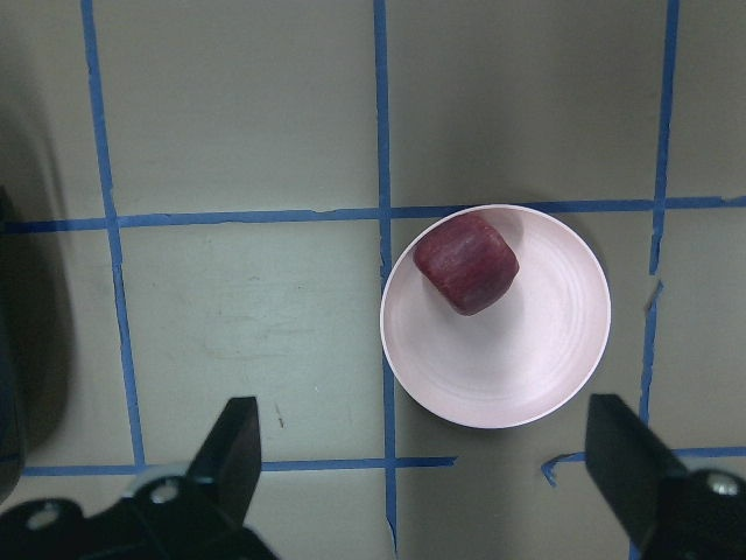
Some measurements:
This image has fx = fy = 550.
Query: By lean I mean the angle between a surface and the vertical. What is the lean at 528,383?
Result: 67°.
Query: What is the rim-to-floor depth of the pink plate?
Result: 2.2 cm.
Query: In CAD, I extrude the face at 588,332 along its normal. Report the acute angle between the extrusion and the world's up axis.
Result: 38°.
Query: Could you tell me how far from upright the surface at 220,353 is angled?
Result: 90°.
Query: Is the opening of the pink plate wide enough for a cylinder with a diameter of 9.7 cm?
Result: Yes.
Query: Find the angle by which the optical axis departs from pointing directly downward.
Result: 11°.
